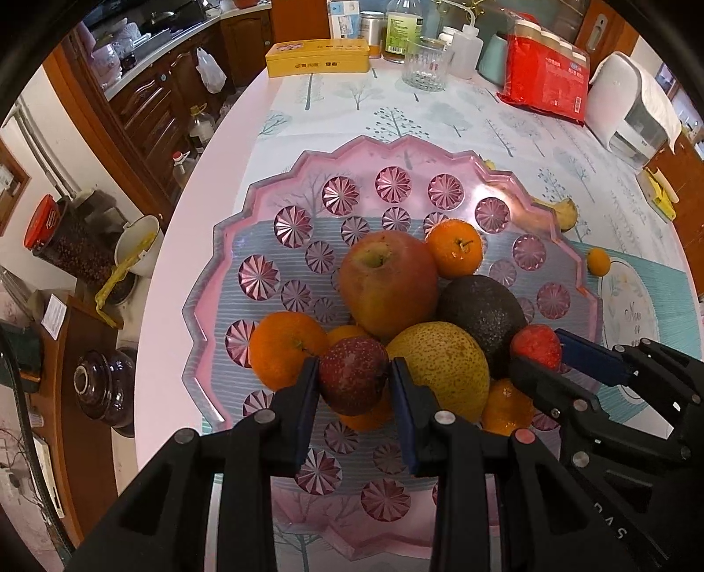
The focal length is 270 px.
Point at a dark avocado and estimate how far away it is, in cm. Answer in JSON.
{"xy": [473, 302], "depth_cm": 15.4}
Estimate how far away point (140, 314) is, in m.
0.945
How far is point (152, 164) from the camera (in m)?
0.865
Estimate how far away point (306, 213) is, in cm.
18.5
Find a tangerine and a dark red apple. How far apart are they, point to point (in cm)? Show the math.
Tangerine: at (284, 338), depth: about 13.3 cm
Dark red apple: at (353, 368), depth: about 10.2 cm
Difference in the image plane: about 3.5 cm
Depth difference = 13.3 - 10.2 = 3.1 cm
Distance = sqrt(difference in the image plane^2 + depth difference^2) = sqrt(3.5^2 + 3.1^2) = 4.7 cm
